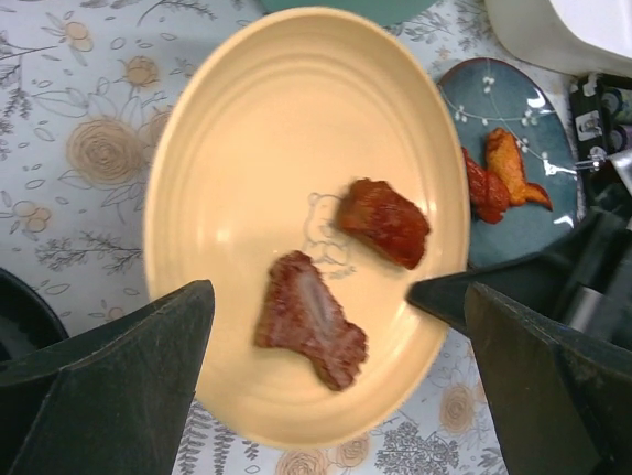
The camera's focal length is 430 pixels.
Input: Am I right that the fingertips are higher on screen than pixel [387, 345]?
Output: yes
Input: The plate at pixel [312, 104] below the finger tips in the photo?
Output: no
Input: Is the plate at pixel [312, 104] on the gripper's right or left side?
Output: left
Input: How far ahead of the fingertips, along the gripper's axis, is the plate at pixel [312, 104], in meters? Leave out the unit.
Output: 0.108
